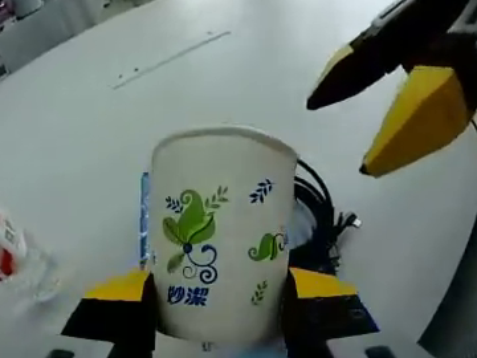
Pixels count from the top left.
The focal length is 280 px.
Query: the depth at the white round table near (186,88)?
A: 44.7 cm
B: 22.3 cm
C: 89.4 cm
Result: A: 44.7 cm
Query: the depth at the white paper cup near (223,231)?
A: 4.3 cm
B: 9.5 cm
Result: B: 9.5 cm
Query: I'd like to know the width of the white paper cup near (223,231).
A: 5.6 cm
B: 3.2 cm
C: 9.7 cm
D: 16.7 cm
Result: A: 5.6 cm
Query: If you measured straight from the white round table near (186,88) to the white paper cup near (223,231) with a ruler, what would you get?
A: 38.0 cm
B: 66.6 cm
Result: A: 38.0 cm
